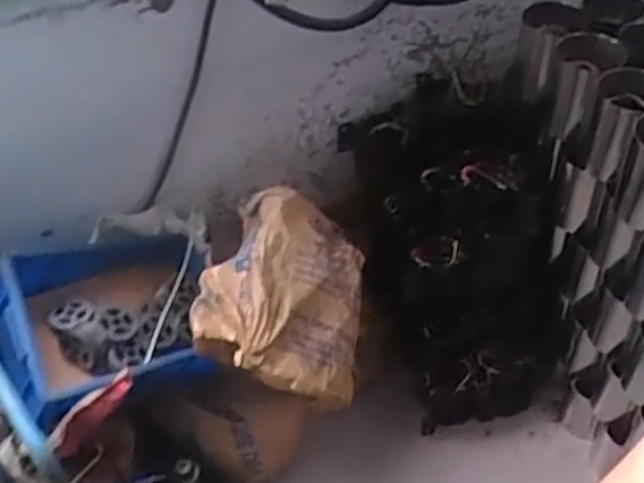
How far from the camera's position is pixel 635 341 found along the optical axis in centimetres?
130.6

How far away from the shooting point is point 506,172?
4.832 ft

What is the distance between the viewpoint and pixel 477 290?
1.584m

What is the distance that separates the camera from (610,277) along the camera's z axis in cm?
138.0

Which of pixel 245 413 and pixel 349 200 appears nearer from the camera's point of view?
pixel 245 413

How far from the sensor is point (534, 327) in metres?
1.629

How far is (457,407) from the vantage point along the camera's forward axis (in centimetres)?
163.0

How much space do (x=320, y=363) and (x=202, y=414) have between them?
1.027 ft

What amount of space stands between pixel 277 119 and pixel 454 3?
45.6cm

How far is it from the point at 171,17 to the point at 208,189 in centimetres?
45.1

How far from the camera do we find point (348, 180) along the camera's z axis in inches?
72.02

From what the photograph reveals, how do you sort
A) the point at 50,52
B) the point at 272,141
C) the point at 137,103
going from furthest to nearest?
the point at 272,141 → the point at 137,103 → the point at 50,52

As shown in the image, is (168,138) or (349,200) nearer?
(168,138)

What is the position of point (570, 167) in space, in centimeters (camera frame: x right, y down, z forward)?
(46.2, -13.8, 137.6)

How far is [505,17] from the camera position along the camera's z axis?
5.525 ft

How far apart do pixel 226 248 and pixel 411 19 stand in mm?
705

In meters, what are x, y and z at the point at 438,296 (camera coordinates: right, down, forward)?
(0.247, 0.117, 1.597)

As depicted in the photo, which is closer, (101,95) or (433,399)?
(101,95)

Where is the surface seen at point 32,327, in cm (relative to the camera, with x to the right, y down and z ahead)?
(-52.4, 15.5, 141.5)

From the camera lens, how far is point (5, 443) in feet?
4.371

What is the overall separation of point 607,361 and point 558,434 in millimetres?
257

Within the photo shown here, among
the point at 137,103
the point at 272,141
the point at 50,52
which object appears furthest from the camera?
the point at 272,141

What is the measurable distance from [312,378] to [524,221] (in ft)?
1.667
